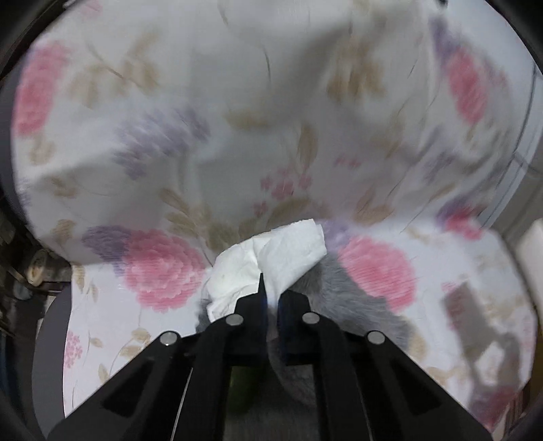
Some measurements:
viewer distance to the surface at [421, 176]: 7.9 inches.
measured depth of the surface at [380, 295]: 7.6 inches.
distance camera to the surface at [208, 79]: 4.0 inches.
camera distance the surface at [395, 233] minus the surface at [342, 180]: 2.6 inches.
